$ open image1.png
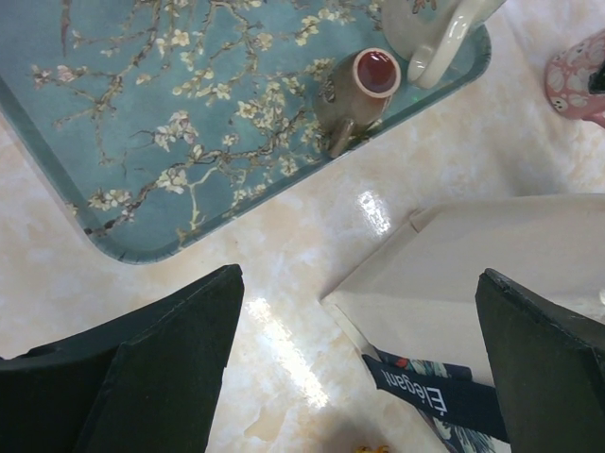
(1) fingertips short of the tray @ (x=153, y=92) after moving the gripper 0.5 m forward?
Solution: No.
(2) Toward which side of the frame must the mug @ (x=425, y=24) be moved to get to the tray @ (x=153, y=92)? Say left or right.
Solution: Left.
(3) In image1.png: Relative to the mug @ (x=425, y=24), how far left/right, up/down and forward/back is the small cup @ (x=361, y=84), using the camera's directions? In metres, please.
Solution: Left by 0.060 m, down by 0.074 m, back by 0.050 m.
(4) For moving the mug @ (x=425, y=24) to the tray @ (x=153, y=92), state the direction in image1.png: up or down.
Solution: Down.
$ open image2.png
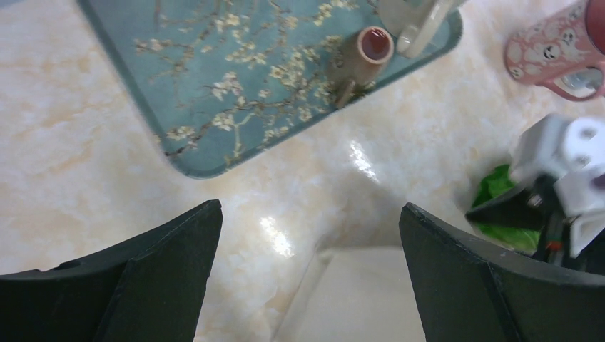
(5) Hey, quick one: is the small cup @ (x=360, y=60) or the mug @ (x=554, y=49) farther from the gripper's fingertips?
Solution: The mug.
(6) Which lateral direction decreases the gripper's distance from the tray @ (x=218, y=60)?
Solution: Left.
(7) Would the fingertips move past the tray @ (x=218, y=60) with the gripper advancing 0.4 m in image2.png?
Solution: Yes.
